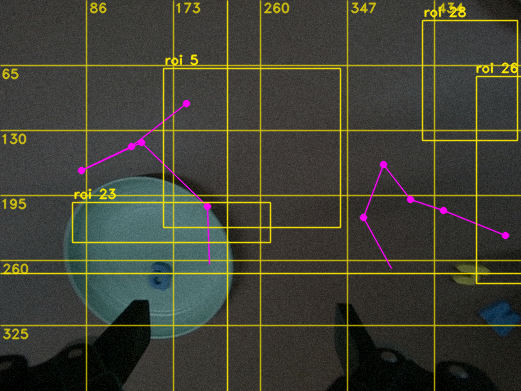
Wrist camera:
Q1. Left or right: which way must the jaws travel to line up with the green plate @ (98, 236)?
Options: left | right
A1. left

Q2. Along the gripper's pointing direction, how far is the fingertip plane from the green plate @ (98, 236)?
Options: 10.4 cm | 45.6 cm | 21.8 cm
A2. 21.8 cm

